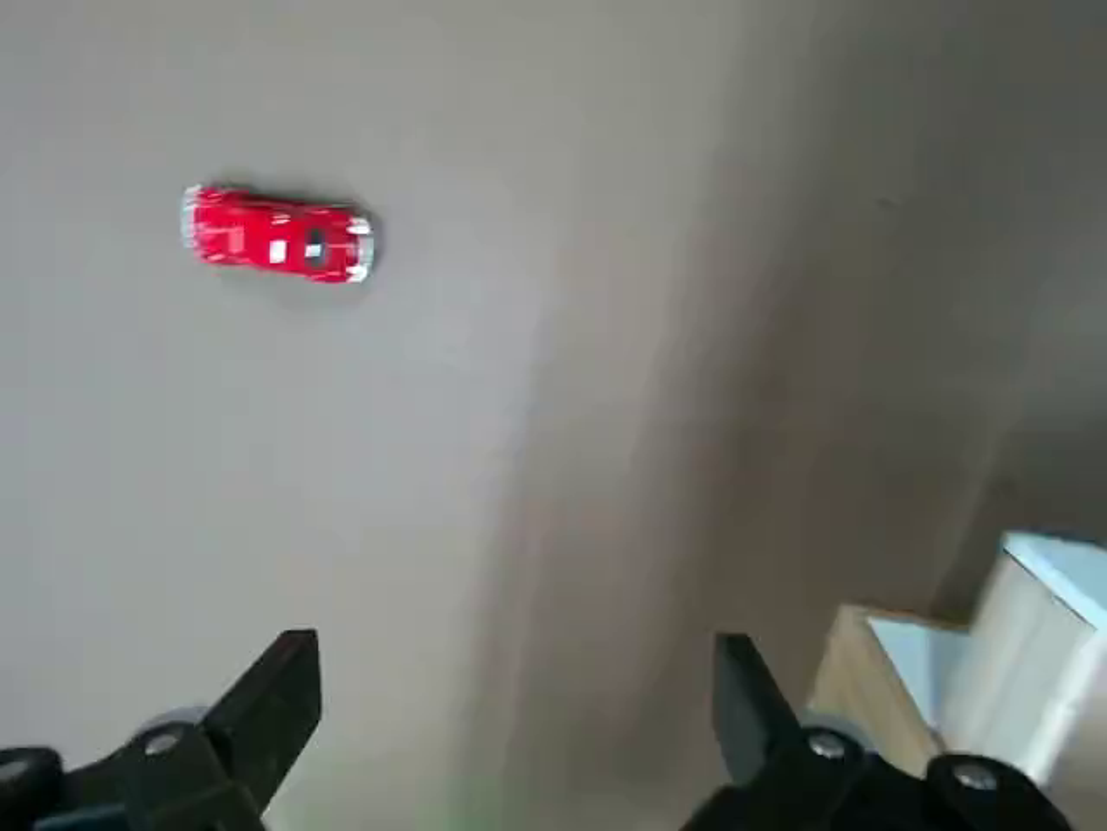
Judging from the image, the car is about 11.5 cm long.
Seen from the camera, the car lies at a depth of 39.1 cm.
